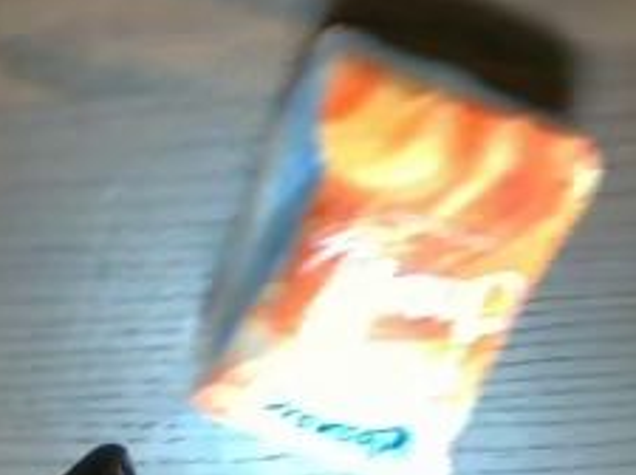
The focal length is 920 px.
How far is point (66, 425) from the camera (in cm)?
20.1
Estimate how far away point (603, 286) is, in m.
0.193
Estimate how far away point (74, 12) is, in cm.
17.7
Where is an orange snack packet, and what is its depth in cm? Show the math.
Pixel: (428, 185)
Edge pixels: (313, 453), (468, 76)
Size in the image = sqrt((468 - 313)**2 + (453 - 76)**2) = 408 px
Actual size ~ 7.1 cm
Depth = focal length * actual size / size in the image = 920 * 7.1 / 408 = 16.0 cm
